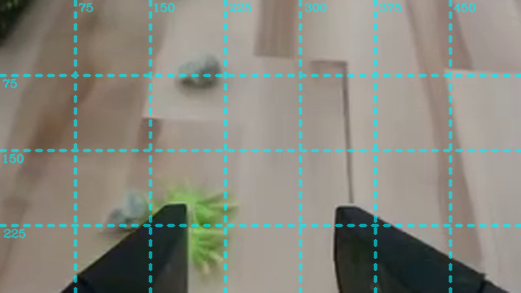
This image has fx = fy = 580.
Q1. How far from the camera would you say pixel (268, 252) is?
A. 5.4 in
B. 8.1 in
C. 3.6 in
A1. B

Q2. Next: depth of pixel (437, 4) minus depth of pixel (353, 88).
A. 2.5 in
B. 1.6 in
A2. B

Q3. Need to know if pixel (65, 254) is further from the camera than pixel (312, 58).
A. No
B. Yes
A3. A

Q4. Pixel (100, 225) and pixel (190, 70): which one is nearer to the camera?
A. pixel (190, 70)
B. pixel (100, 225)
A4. B

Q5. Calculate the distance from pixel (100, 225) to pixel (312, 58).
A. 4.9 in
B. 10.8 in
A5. A

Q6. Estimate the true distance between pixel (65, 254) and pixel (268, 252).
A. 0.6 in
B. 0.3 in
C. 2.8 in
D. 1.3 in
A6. C

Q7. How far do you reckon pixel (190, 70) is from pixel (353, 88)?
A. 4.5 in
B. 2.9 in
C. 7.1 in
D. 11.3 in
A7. B

